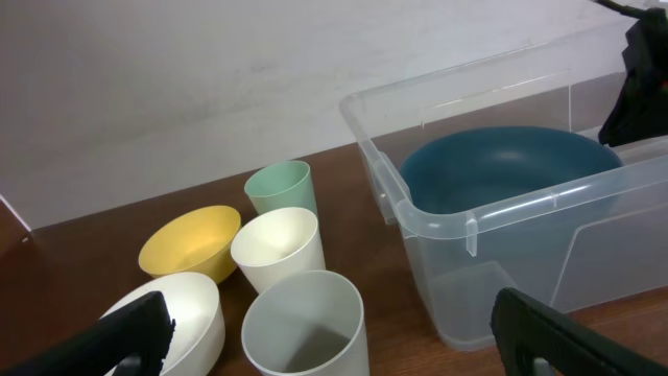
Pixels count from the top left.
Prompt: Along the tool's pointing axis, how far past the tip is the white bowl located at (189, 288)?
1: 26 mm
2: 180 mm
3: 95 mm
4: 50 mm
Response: 2: 180 mm

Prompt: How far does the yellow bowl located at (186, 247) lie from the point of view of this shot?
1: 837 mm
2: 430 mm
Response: 2: 430 mm

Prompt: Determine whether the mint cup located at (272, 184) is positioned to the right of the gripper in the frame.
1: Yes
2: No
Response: 2: No

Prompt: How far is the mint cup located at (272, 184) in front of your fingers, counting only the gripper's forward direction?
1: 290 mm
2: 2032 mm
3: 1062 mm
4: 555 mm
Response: 1: 290 mm

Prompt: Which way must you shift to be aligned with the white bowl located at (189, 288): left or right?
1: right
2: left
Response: 2: left

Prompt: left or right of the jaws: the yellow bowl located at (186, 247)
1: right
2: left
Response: 2: left

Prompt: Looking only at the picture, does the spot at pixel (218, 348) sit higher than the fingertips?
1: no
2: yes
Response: 1: no

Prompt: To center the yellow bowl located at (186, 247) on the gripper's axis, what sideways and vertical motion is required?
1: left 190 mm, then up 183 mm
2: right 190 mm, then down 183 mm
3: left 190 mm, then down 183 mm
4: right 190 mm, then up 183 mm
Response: 3: left 190 mm, then down 183 mm

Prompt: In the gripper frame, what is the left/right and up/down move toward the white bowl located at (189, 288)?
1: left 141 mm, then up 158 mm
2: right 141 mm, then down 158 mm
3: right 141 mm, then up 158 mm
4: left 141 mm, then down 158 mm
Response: 4: left 141 mm, then down 158 mm

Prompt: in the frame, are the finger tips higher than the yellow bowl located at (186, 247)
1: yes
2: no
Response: 2: no

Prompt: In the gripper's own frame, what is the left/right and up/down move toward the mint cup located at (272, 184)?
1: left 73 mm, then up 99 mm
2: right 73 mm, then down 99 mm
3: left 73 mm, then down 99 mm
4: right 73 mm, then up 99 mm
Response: 3: left 73 mm, then down 99 mm

